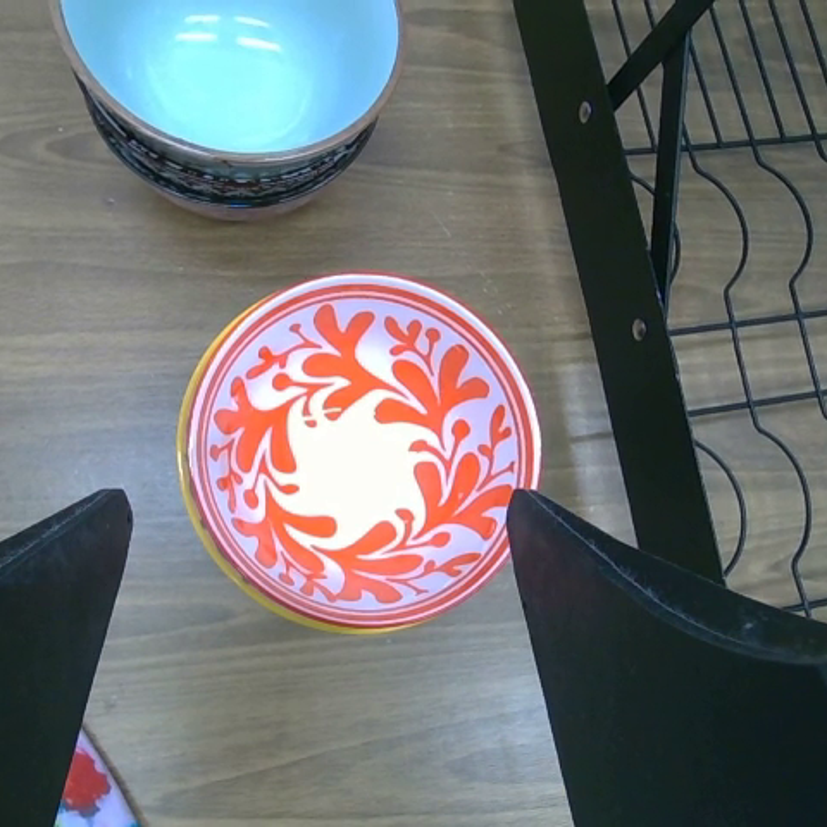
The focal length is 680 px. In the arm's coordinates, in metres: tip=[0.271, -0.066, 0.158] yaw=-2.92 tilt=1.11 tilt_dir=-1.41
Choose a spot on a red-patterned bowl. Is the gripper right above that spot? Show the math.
Red-patterned bowl: pixel (362, 452)
Where the gripper would land: (294, 534)
Offset right in the picture ≈ 0.026 m
Offset up in the picture ≈ 0.032 m
Picture right, in the arm's axes = (cos(yaw), sin(yaw)) = (cos(-2.92), sin(-2.92)) = (-0.976, -0.220)
Picture up, in the arm's axes = (-sin(yaw), cos(yaw)) = (0.220, -0.976)
Move = offset right × picture right + offset up × picture up = 0.026 × (-0.976, -0.220) + 0.032 × (0.220, -0.976) = (-0.018, -0.037) m
New position = tip + move = (0.271, -0.066) + (-0.018, -0.037) = (0.253, -0.103) m
Length of the move = √((-0.018)² + (-0.037)²) = 0.041 m
Lined up (within 0.02 m)? 0.041 ≥ 0.02, so no
